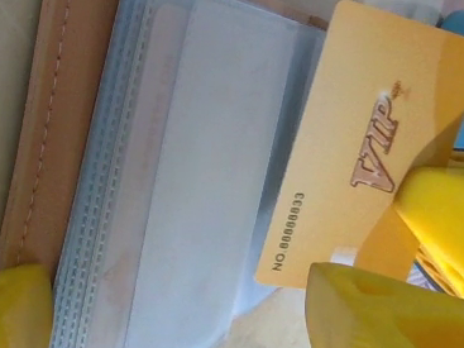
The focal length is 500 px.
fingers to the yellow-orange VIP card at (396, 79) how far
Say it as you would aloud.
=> four inches
